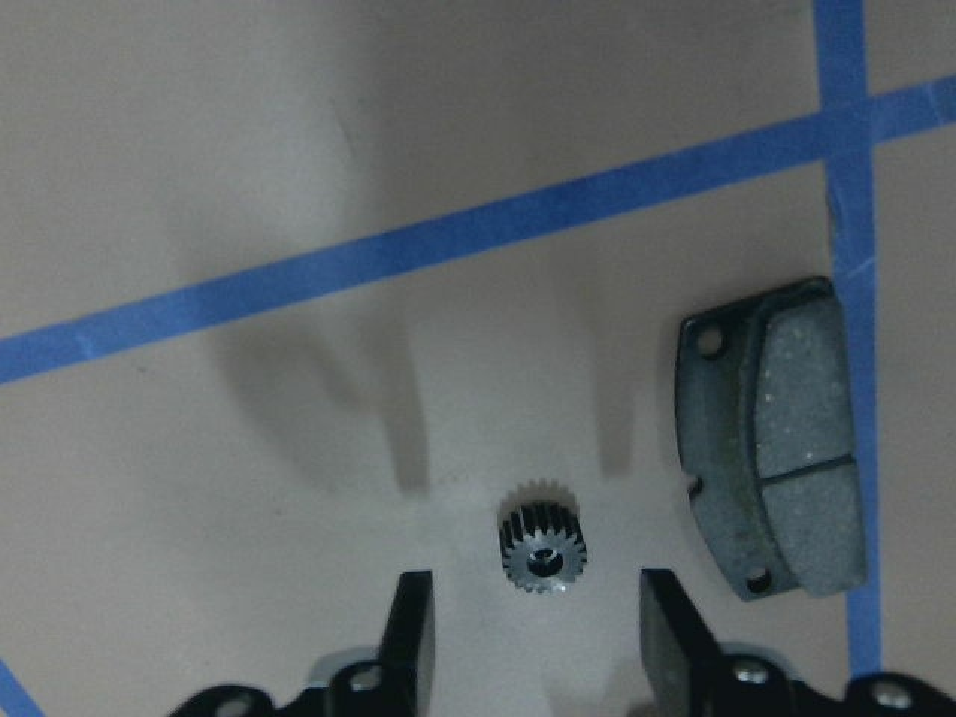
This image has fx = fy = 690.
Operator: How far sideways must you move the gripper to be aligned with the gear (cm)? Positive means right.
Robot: +0.3
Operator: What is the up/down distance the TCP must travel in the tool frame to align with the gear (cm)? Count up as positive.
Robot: +1.0
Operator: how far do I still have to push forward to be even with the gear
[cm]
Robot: 1.6
